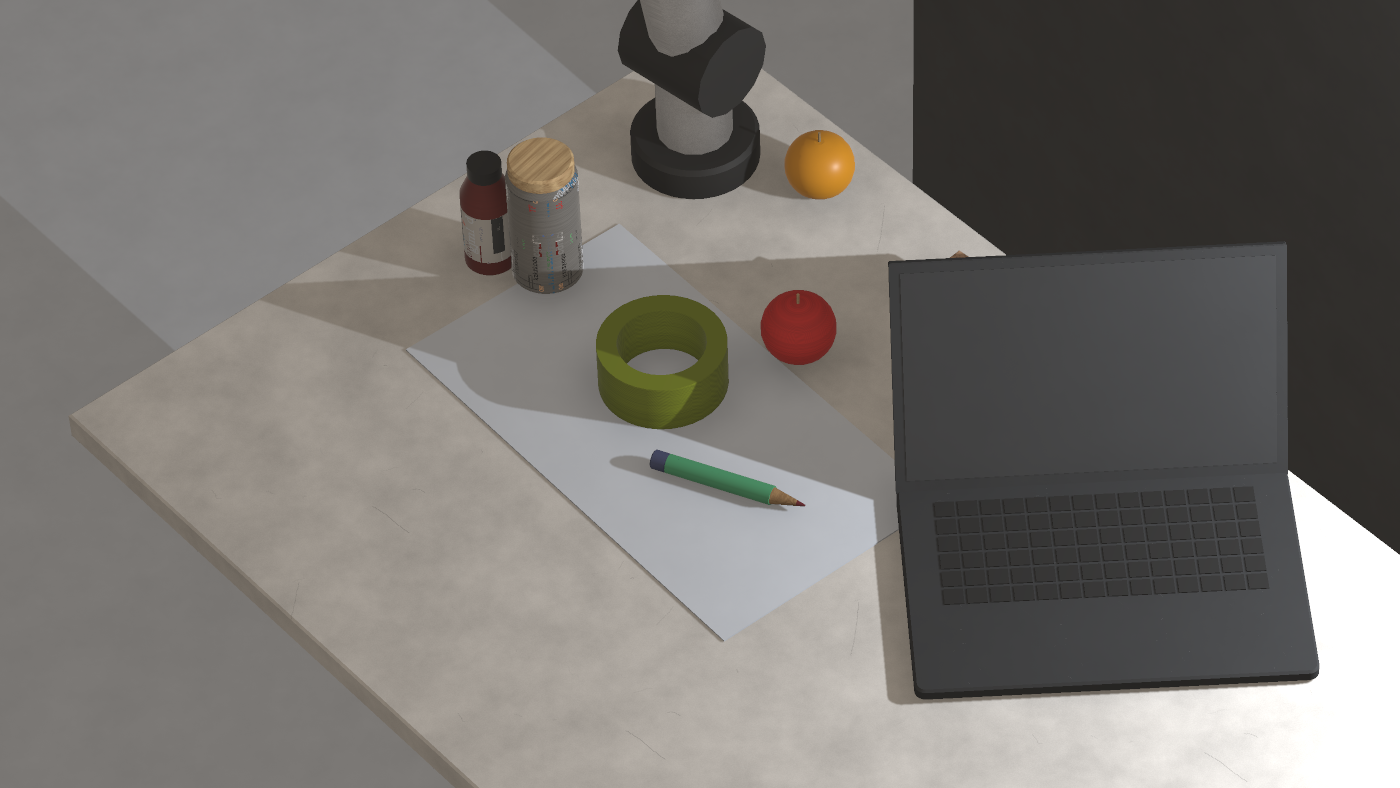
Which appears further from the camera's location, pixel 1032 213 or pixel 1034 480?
pixel 1032 213

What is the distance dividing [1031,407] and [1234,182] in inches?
19.05

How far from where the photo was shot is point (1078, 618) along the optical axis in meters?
4.12

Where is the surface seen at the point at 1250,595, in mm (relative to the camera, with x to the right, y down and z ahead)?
(445, 163, 4129)

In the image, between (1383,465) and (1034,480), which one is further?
(1383,465)

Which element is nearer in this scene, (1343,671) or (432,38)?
(1343,671)

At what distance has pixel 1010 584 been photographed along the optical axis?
4.14 meters

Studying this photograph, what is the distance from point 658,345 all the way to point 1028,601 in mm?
426

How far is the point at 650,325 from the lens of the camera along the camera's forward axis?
14.200 ft

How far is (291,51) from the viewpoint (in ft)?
18.26

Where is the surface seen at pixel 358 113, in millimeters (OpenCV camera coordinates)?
(-367, -302, 5495)

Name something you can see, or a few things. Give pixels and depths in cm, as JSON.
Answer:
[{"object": "marker", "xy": [720, 479], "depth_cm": 422.7}, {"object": "bottle", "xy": [485, 215], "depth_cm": 436.6}]

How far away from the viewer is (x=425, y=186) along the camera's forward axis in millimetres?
5415

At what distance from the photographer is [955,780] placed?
158.41 inches

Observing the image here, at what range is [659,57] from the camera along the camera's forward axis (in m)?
4.39

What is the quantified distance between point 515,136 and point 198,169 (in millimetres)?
339

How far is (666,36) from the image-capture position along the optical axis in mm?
4356

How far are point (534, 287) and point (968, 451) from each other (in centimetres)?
43.0
